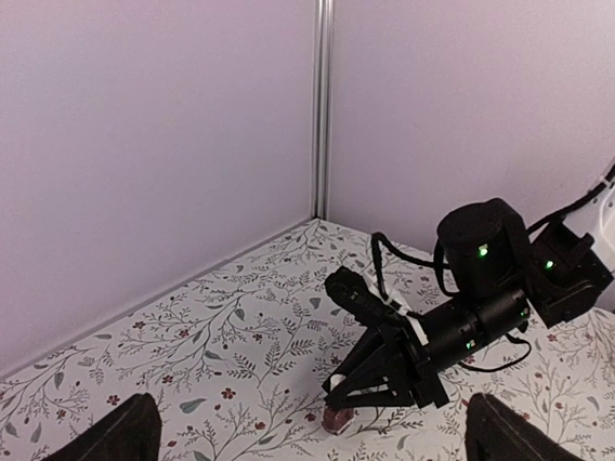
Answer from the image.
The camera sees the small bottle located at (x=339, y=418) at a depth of 0.32 m.
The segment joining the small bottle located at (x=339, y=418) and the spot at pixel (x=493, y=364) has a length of 0.24 m.
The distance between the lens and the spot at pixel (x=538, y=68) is 0.53 m.
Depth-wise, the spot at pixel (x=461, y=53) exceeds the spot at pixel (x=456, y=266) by 0.32 m.
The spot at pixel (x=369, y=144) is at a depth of 0.80 m.
